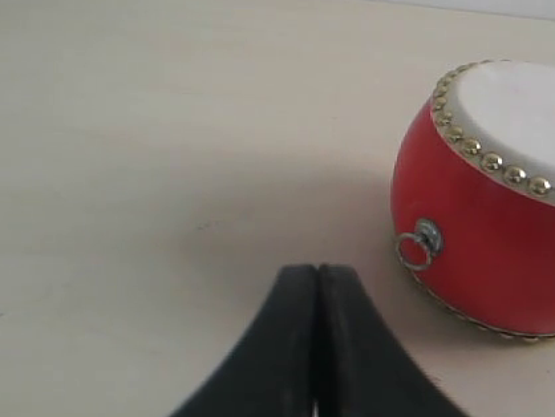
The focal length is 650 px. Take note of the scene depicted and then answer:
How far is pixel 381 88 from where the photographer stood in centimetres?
52.8

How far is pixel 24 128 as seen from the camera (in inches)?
17.24

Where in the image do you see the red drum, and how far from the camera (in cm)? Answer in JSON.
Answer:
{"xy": [538, 201], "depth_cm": 27.8}

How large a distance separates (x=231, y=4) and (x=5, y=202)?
32.3 centimetres

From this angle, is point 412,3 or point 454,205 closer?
point 454,205

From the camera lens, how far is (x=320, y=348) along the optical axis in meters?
0.10

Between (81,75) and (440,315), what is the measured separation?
315 mm

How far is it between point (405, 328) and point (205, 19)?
365 mm

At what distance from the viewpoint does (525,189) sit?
0.917 ft

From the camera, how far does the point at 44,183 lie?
0.40 meters

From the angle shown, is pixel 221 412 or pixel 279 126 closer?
pixel 221 412

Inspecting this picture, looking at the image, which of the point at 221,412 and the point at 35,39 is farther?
the point at 35,39

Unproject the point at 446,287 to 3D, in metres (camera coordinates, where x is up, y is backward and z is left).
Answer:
(-0.039, -0.329, -0.085)

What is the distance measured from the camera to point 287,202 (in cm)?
40.8

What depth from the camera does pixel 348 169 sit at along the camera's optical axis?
0.44 m

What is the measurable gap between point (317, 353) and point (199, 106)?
39.6cm

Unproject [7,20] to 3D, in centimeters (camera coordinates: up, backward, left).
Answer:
(15.6, -54.6, 22.3)

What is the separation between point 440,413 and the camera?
74 millimetres
